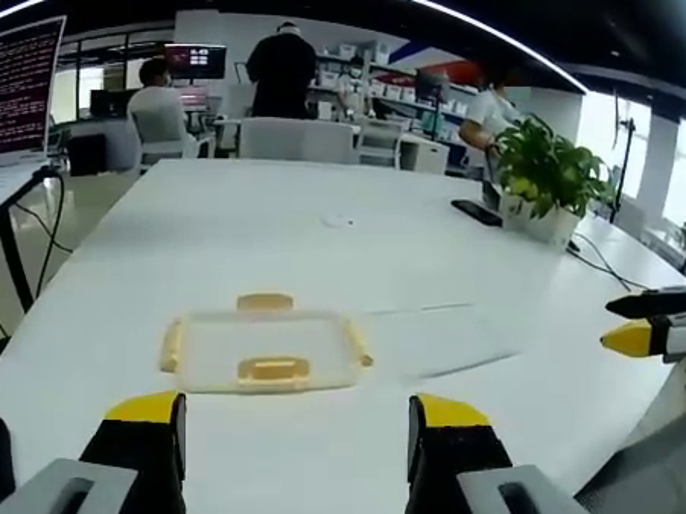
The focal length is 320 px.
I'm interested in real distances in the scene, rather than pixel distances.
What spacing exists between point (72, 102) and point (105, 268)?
522.3 cm

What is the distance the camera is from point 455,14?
11.832ft

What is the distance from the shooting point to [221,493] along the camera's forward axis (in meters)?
0.166

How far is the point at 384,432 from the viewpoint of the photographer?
0.792 ft

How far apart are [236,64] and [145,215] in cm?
503.8

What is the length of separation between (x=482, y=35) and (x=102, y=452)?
21.241 feet

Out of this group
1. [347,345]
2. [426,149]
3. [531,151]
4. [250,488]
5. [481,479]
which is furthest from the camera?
[426,149]

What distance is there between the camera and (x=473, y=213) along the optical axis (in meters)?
0.845

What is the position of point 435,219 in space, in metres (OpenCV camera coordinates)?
(0.228, -0.089, 0.763)

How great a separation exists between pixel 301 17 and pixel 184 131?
12.691 ft

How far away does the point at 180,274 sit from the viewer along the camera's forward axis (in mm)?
392

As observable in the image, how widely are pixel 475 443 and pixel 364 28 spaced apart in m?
6.102

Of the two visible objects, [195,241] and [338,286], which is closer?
[338,286]

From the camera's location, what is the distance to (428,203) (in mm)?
889

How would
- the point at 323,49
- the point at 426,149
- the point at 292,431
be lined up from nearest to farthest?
1. the point at 292,431
2. the point at 426,149
3. the point at 323,49

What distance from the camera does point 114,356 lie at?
0.801 ft

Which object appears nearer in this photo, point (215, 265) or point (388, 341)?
point (388, 341)

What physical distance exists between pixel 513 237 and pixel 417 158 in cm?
274.6

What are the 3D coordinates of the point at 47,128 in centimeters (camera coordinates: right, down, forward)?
(-42.1, -18.9, 28.9)

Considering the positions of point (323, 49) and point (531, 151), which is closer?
point (531, 151)

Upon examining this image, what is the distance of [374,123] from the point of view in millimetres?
3123

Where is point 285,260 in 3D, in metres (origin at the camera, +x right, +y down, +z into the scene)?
(-0.086, 0.006, 0.473)

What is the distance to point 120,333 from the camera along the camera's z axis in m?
0.272
